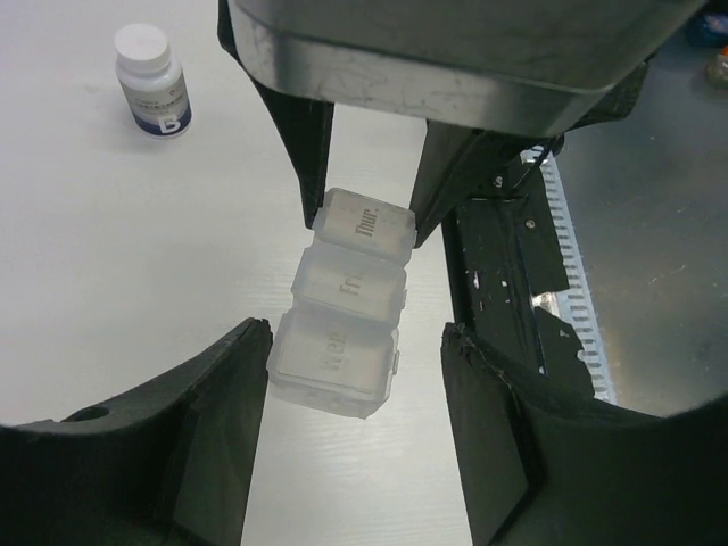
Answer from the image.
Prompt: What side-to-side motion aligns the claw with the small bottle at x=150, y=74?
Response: 6.4 inches left.

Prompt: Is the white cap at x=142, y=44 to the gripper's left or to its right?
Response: Left.

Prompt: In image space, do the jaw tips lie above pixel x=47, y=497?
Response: Yes.

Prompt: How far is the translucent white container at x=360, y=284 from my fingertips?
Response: 1.0 inches.

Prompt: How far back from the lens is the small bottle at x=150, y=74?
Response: 13.6 inches.

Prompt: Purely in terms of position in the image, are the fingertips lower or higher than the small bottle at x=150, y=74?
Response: Lower.

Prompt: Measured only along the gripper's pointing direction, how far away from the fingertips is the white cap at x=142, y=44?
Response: 10.7 inches.

